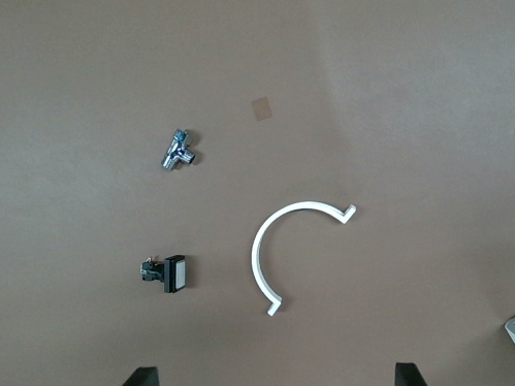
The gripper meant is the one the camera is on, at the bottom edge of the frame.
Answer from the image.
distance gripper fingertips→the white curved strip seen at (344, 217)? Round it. 17 in
